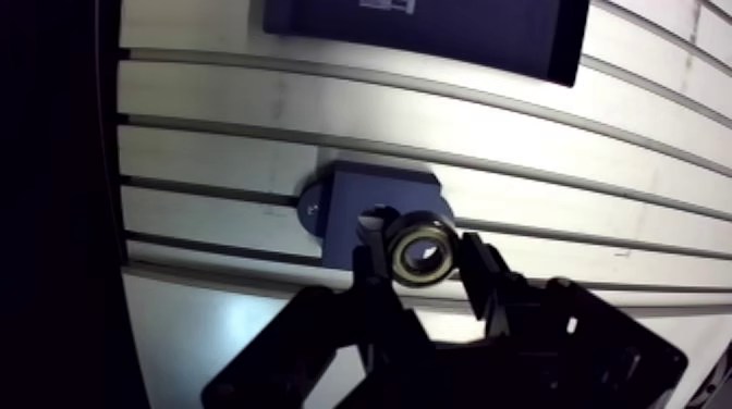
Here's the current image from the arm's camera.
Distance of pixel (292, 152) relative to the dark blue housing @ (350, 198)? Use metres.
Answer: 0.054 m
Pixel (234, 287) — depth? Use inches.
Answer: 13.1 in
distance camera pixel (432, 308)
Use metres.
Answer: 0.352 m
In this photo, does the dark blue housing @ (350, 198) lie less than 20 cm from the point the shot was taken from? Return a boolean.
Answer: false
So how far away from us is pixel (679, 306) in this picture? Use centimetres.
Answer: 38.7 cm
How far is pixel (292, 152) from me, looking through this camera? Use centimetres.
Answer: 29.6 cm
